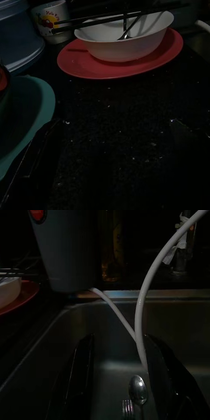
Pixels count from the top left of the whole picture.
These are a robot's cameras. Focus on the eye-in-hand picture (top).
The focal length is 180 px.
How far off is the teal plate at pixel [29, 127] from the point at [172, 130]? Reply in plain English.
The segment joining the point at [172, 130] and the teal plate at pixel [29, 127] has a length of 160 millimetres.
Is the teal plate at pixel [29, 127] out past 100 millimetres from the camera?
yep
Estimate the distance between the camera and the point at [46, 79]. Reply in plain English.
From the lens, the point at [46, 79] is about 301 millimetres away.
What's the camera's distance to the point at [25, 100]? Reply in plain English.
The distance between the lens and the point at [25, 100] is 243 millimetres.
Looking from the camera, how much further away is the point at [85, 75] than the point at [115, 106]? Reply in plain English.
The distance from the camera to the point at [85, 75] minus the distance to the point at [115, 106] comes out to 39 millimetres.
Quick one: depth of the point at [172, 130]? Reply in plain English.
The z-distance from the camera to the point at [172, 130] is 105 millimetres.
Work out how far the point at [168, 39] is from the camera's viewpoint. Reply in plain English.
In camera coordinates, the point at [168, 39] has a depth of 304 millimetres.
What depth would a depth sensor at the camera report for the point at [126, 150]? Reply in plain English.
The estimated depth of the point at [126, 150] from the camera is 168 millimetres.
